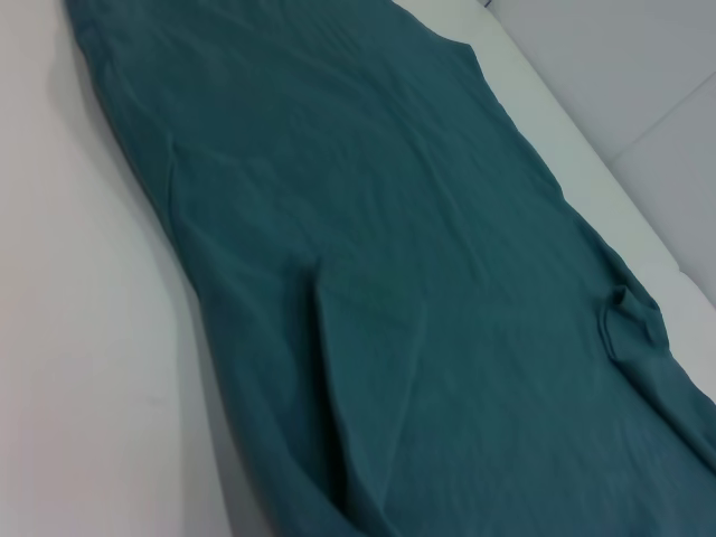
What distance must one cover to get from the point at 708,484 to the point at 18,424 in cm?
45.9

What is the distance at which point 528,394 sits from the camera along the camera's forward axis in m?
0.38

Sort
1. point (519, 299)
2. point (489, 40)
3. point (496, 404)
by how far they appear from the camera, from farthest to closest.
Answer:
point (489, 40)
point (519, 299)
point (496, 404)

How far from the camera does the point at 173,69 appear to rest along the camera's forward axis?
1.143 ft

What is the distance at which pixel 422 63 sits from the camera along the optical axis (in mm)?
681

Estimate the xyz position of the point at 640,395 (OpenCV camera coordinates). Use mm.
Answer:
(209, 88, 496)

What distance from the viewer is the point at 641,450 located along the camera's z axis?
435mm

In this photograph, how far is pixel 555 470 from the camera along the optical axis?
34.8 centimetres

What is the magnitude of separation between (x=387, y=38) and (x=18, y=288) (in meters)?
0.52

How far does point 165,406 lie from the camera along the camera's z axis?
0.22m

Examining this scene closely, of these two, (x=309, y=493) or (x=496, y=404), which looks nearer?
(x=309, y=493)

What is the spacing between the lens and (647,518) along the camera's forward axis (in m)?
0.38

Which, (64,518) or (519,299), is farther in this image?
(519,299)

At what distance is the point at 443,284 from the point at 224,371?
190 millimetres

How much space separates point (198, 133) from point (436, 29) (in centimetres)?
59.4

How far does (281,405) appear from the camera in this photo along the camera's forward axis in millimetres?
241

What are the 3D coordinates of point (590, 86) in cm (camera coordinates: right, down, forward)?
(37.3, -29.2, 107.2)

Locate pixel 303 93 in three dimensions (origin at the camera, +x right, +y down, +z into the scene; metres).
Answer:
(-0.031, -0.118, 0.446)

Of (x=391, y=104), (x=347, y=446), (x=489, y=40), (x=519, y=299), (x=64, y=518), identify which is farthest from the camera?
(x=489, y=40)

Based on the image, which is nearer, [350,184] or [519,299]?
[350,184]

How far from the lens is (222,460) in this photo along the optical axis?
0.22 m

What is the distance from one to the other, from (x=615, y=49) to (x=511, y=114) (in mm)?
353

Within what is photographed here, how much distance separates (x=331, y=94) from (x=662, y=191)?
2.188 feet
